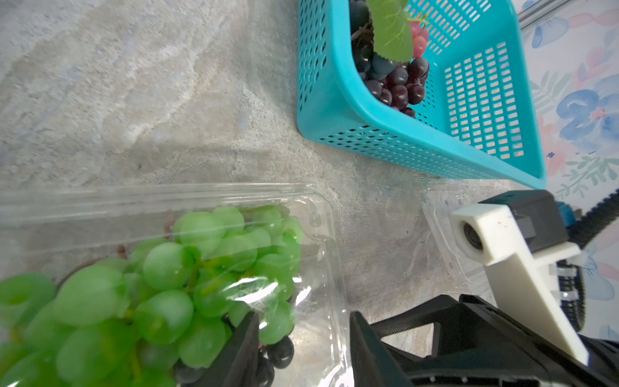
Prompt: As the gripper's camera sees it, which way, up or down, to aim at the container located at (61, 229)?
Response: Up.

Prompt: Please estimate how far the green leaf located at (392, 28) lies ahead of the gripper tips along its pointing axis. (in cm)
Response: 11 cm.

Prompt: Which way must you shift to be aligned with the teal basket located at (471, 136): left or right?
Response: Right.

Prompt: Estimate the camera's range to the teal basket. (in cm)
Response: 33 cm.

Prompt: Up or down in my own frame, to aim at the teal basket?
Response: Up.

Prompt: how far away is the container located at (61, 229) from the camera in this shot
(in cm)
Response: 12 cm.

Prompt: Give the up/down error between the gripper's forward axis and the green leaf located at (392, 28), measured in the wrist camera view. (in cm)
Response: Up by 12 cm.

